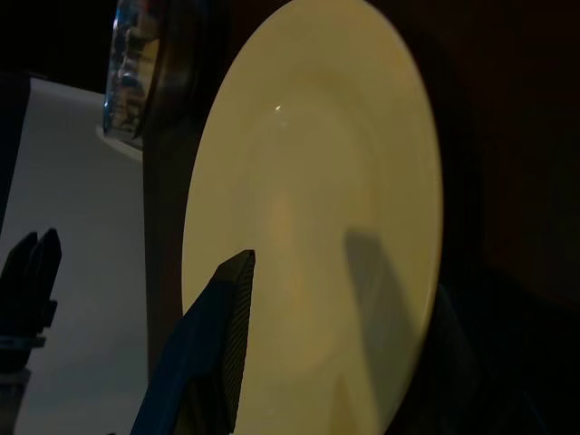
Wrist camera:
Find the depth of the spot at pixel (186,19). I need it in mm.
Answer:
Estimated at 311 mm.
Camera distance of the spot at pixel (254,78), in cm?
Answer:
Roughly 20.4 cm.
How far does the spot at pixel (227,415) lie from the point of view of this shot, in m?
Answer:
Its depth is about 0.073 m.
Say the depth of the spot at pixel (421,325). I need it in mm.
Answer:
That's 88 mm.
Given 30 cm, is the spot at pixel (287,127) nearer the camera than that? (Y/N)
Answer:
Y
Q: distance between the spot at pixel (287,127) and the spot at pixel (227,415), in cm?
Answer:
approx 14.4 cm
